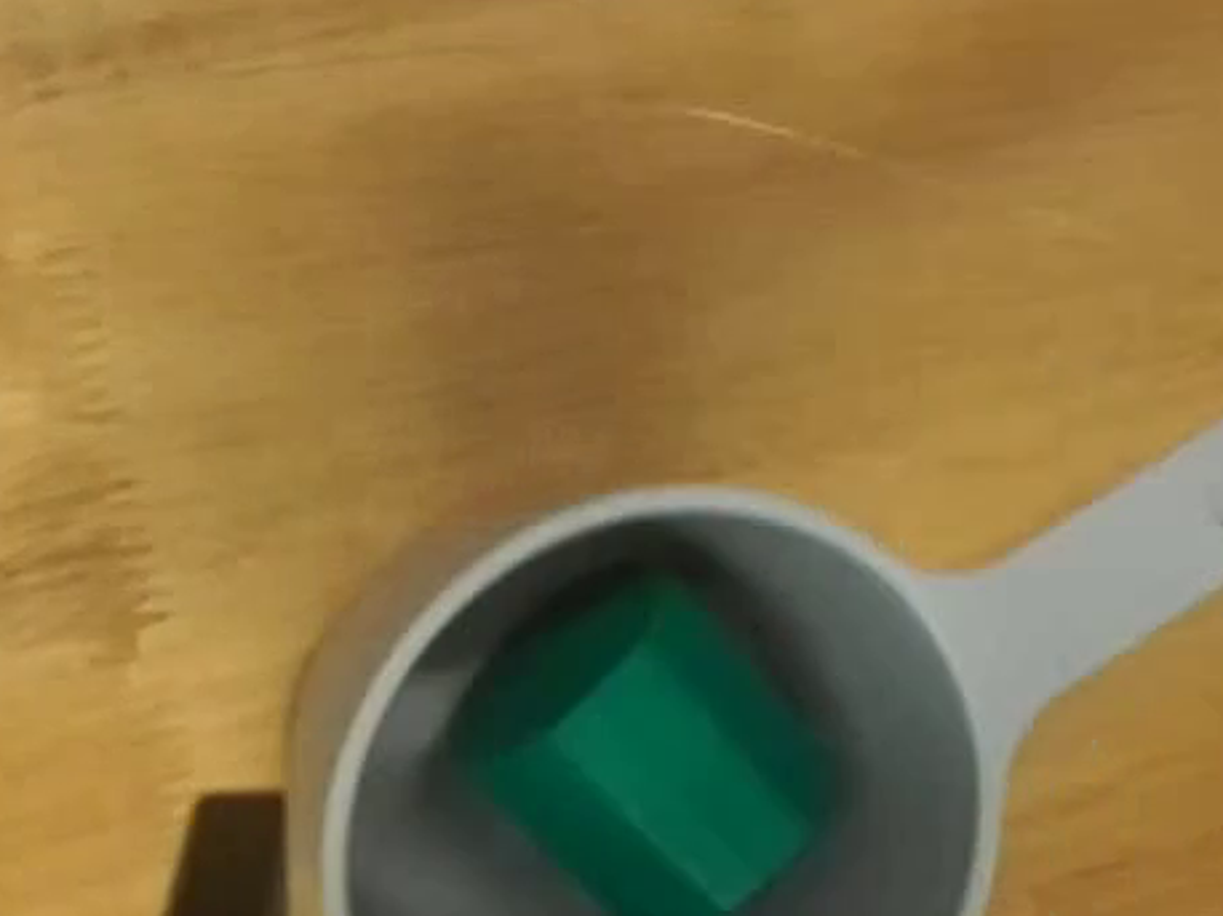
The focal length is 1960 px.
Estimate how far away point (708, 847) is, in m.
0.247
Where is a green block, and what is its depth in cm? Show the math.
Pixel: (639, 749)
Endpoints: (525, 628), (775, 878)
Size in pixels = sqrt((775 - 525)^2 + (878 - 628)^2) = 354 px
True size ≈ 4.7 cm
Distance from the camera = focal length * true size / size in pixels = 1960 * 4.7 / 354 = 26.0 cm
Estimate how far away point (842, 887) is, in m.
0.246
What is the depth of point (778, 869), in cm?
25.0
